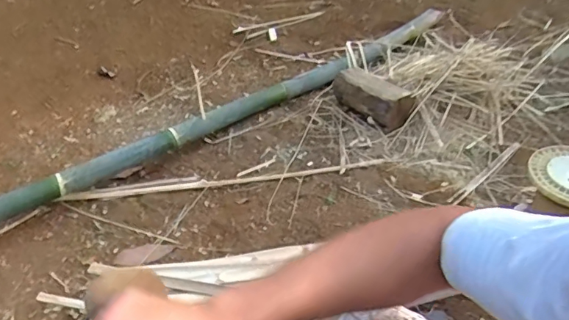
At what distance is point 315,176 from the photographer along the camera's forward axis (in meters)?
1.440

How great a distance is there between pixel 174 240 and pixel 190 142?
1.487ft

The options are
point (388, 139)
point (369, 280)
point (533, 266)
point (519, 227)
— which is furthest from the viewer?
point (388, 139)

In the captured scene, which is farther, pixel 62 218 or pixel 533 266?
pixel 62 218

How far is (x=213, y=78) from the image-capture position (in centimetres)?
207.1

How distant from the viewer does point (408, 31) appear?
7.199 feet

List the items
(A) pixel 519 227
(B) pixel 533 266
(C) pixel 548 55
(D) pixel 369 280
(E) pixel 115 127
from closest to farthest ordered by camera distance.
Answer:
(B) pixel 533 266, (A) pixel 519 227, (D) pixel 369 280, (E) pixel 115 127, (C) pixel 548 55

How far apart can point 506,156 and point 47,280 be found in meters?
1.326

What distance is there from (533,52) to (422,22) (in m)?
0.497

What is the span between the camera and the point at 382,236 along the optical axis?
43.2 centimetres

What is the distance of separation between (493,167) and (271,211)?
0.672m

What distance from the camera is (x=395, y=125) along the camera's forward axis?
5.379 ft

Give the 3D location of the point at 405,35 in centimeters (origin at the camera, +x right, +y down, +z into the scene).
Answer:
(54.7, -56.3, 219.0)

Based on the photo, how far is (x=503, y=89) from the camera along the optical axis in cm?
172.0

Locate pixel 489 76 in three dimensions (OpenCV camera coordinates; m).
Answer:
(0.707, -0.287, 1.667)

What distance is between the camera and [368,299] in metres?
0.426

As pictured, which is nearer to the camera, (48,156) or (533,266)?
(533,266)

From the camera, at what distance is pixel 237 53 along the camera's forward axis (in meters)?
2.268

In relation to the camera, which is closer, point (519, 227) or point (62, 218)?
point (519, 227)

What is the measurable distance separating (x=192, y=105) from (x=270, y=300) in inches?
60.53

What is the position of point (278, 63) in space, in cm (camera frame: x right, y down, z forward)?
(-2.8, -42.9, 215.0)

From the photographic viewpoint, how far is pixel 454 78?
1.639m

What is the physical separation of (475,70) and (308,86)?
589 millimetres
